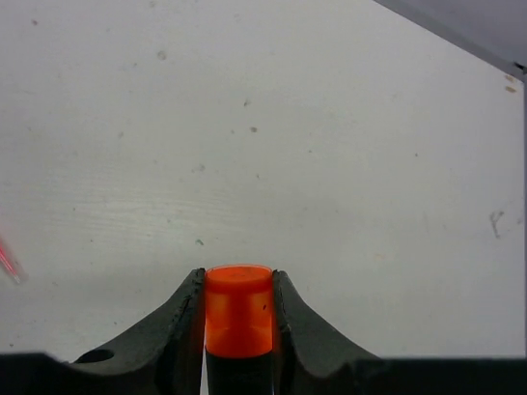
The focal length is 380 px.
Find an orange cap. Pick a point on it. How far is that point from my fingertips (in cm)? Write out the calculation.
Where the fingertips would meet: at (245, 279), depth: about 14.8 cm
Orange cap: at (239, 289), depth: about 13.7 cm
Forward = object depth - fingertip depth = 13.7 - 14.8 = -1.1 cm
Right of the fingertips: about -0.2 cm
Down from the fingertips: about 0.2 cm
Straight-line distance = sqrt(forward^2 + right^2 + down^2) = sqrt((-1.1)^2 + (-0.2)^2 + 0.2^2) = 1.1 cm
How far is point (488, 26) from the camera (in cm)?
57.8
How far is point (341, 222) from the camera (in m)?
0.43
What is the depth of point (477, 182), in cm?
57.2
